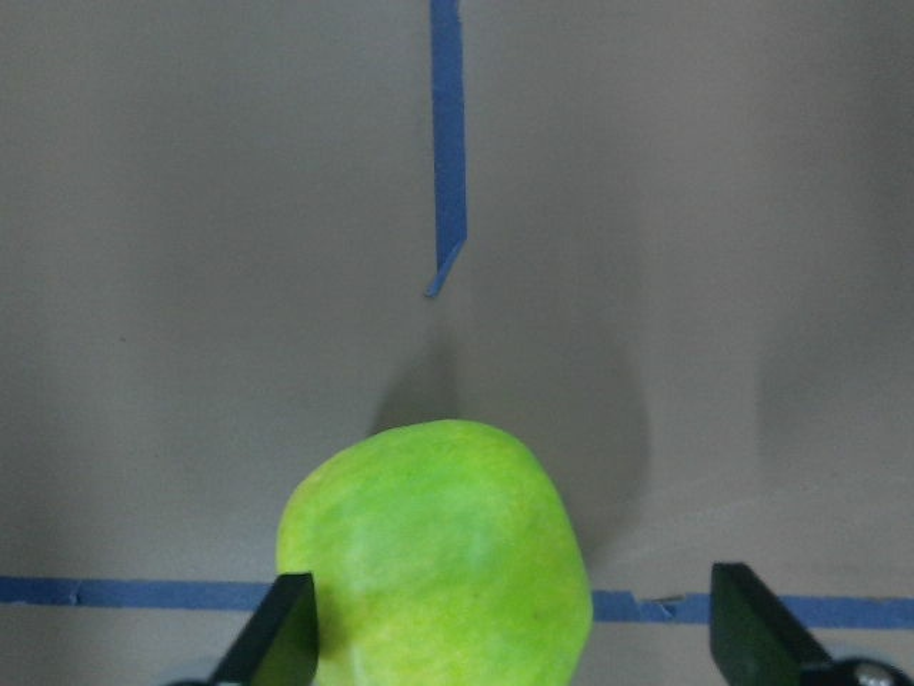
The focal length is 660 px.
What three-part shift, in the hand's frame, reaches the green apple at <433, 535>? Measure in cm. 1.8 to the left, 1.3 up, 0.3 back
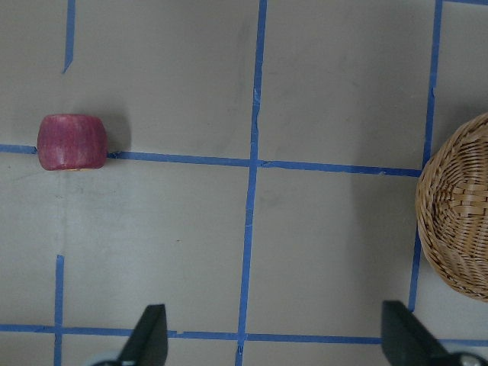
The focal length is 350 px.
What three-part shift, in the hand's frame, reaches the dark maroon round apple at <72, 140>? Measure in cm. 20.8 to the left, 7.8 up, 24.9 forward
